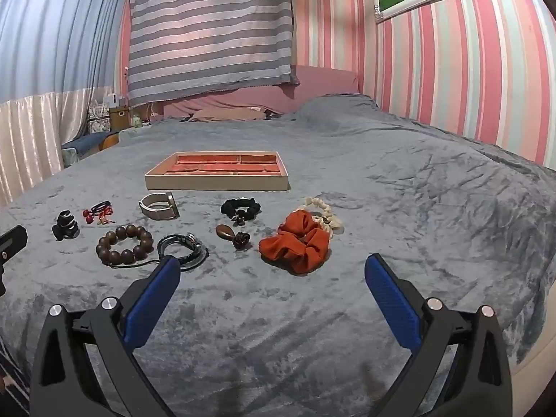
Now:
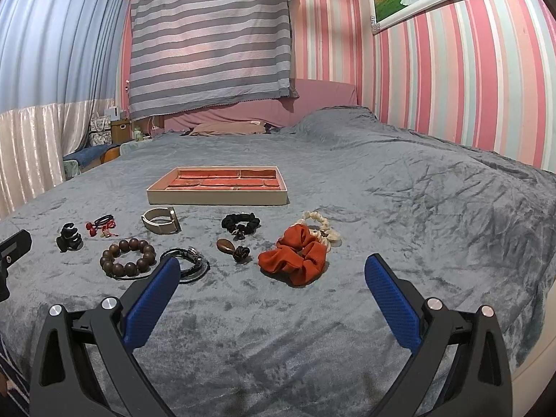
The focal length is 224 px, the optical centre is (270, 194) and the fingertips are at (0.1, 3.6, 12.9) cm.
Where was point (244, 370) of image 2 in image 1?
[244, 363]
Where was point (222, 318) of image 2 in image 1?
[221, 308]
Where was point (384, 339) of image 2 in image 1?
[388, 331]
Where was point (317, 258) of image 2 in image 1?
[319, 246]
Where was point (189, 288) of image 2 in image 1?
[187, 276]
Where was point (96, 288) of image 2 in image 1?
[91, 277]
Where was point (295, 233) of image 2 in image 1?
[297, 219]
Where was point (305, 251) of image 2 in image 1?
[307, 238]
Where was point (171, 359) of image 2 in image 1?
[168, 351]
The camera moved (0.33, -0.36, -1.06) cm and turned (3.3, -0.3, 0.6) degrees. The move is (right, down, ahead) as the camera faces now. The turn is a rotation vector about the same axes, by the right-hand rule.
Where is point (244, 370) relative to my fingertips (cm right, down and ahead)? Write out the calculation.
In image 1: (244, 363)
Lens distortion: too large to triangulate
Estimated depth ≈ 15.4 cm
Right of the camera ≈ -2.3 cm
Down from the camera ≈ 15.9 cm
Offset = (right, down, depth) - fingertips = (-2.3, 15.9, 15.4) - (0.1, 3.6, 12.9) = (-2.4, 12.3, 2.5) cm
Between the fingers? no
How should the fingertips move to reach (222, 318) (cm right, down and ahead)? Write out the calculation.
In image 1: (221, 308)
Lens distortion: too large to triangulate
Estimated depth ≈ 20.9 cm
Right of the camera ≈ -5.2 cm
Down from the camera ≈ 13.3 cm
Offset = (right, down, depth) - fingertips = (-5.2, 13.3, 20.9) - (0.1, 3.6, 12.9) = (-5.3, 9.7, 8.0) cm
Between the fingers? no
